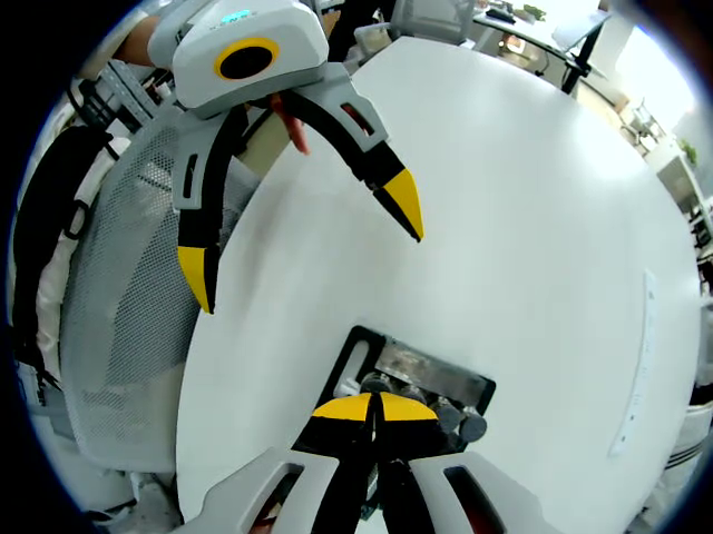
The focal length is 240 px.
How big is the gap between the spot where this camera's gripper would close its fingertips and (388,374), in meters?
0.024

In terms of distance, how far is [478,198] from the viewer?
222 mm

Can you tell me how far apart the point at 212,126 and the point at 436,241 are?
200 mm

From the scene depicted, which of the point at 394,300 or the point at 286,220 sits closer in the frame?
the point at 394,300

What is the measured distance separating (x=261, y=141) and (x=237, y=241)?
53.72 inches

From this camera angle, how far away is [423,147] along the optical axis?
0.241 m

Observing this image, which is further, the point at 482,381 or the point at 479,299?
the point at 479,299

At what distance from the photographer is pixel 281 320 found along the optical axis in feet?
0.675

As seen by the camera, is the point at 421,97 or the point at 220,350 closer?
the point at 220,350

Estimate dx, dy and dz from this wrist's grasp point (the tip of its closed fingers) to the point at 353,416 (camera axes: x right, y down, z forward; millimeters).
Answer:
(-10, -10, -45)

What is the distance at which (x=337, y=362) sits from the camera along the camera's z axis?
19.1 cm

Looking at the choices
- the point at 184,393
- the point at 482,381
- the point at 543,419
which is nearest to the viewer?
the point at 482,381

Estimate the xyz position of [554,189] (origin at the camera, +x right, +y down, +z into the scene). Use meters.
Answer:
(0.244, -0.122, 0.221)

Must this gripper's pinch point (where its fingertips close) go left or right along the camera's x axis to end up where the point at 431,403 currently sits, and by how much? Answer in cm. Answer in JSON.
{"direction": "right", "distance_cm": 3.9}

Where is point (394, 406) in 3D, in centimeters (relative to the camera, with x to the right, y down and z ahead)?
(1.1, 5.3, 9.0)

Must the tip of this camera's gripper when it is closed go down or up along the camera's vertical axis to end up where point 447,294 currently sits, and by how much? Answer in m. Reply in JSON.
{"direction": "up", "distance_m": 0.051}

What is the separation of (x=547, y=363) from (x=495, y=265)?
0.387ft

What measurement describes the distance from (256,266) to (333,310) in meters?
0.093

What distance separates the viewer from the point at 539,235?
20.8cm

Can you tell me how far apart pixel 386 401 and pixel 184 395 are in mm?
258

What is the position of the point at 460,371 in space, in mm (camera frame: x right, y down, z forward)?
(65, 62, 148)

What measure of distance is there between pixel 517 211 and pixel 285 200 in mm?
255

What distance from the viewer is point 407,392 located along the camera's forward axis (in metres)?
0.139

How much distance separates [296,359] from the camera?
0.197 m

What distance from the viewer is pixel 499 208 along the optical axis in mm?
218

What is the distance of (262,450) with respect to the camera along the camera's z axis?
0.581ft

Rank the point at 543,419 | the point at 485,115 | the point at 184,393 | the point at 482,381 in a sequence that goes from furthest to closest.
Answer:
the point at 485,115 → the point at 184,393 → the point at 543,419 → the point at 482,381
